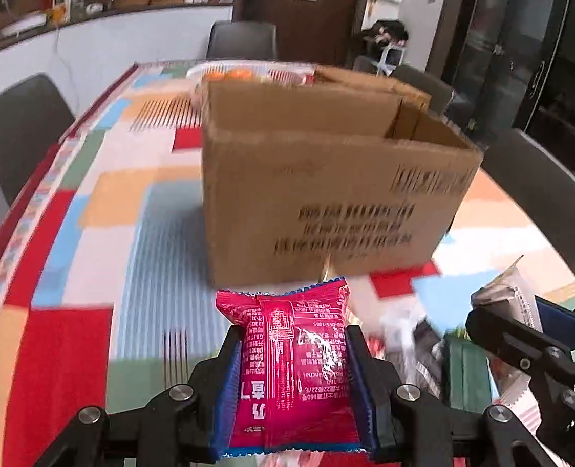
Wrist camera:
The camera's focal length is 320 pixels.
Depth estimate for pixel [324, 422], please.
89 millimeters.
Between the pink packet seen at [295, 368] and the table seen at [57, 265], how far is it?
307 millimeters.
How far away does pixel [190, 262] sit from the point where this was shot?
304 millimeters.
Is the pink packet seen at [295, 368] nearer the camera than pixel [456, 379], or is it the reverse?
The pink packet seen at [295, 368].
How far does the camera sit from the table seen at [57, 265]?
273 millimeters.
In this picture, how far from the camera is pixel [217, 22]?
1453 millimeters.
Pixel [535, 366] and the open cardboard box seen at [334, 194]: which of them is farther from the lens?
The open cardboard box seen at [334, 194].
